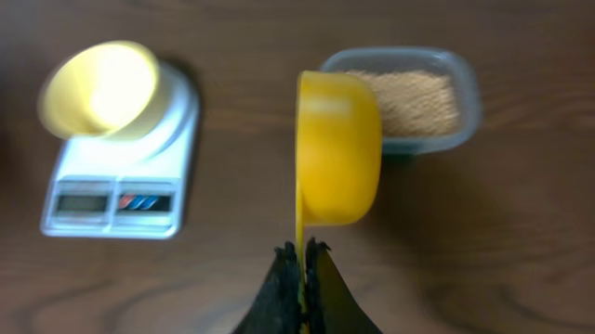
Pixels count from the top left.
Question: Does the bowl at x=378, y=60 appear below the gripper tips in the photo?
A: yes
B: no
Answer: B

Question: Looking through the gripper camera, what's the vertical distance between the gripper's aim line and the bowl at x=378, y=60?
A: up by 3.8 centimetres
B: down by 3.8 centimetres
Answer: A

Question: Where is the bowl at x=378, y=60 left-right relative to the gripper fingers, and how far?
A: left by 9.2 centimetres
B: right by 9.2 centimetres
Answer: B

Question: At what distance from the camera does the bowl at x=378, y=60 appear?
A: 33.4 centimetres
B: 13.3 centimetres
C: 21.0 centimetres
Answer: A

